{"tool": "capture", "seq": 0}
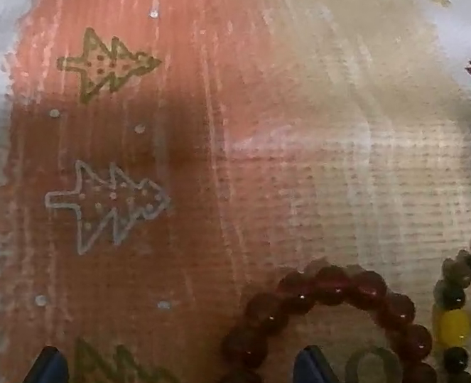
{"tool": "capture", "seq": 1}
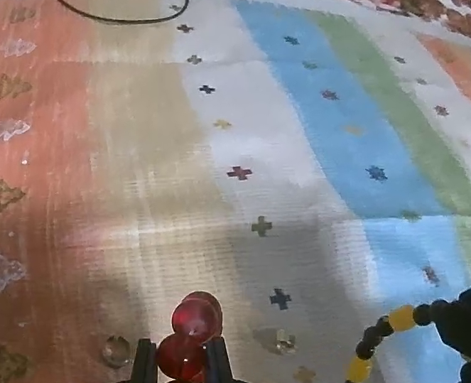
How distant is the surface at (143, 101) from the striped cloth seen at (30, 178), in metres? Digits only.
0.132
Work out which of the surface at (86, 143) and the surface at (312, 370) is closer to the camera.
surface at (312, 370)
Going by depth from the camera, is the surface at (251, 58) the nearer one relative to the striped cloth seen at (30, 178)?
no
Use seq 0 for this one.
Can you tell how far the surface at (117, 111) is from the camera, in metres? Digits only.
0.161
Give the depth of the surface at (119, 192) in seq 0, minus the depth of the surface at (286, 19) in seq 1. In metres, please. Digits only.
-0.435
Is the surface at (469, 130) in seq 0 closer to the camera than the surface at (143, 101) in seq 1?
yes
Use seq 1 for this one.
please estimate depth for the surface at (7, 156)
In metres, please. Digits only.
0.310
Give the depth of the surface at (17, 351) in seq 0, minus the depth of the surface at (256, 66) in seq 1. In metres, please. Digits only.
-0.360
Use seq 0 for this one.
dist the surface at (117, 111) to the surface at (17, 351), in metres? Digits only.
0.094
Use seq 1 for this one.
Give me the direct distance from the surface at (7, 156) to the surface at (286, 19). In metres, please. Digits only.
0.426
